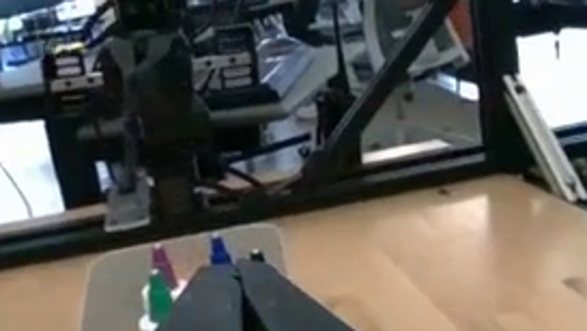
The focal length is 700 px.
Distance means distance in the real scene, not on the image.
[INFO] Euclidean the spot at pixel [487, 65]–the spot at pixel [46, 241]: 501 mm
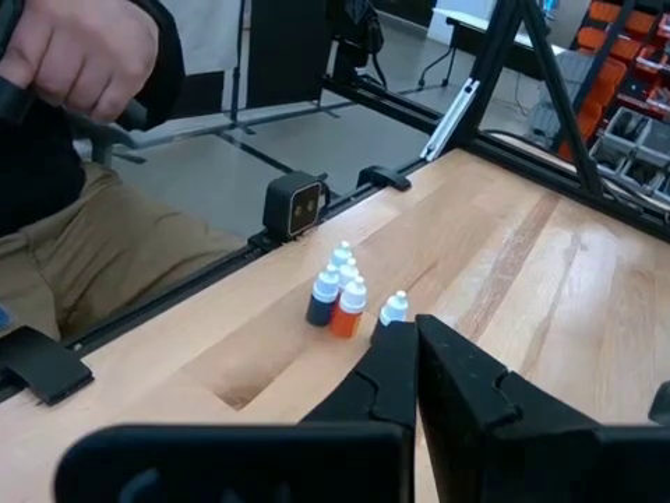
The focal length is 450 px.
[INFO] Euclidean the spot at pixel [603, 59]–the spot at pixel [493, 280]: 2286 mm
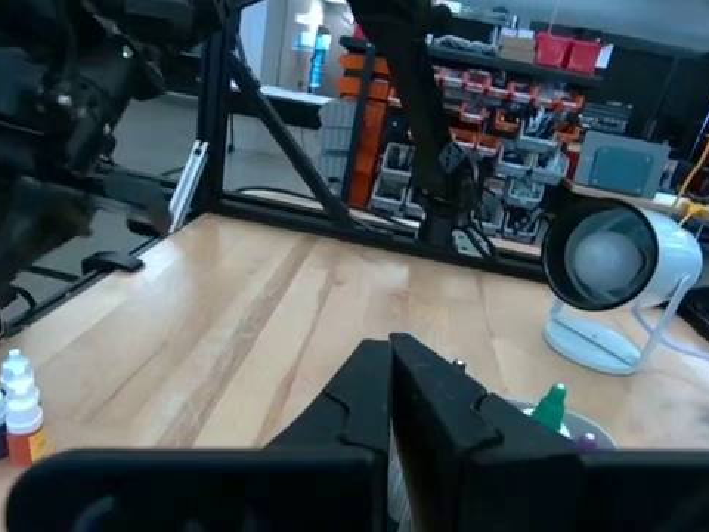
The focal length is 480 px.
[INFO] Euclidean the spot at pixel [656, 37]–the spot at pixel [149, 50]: 4547 mm
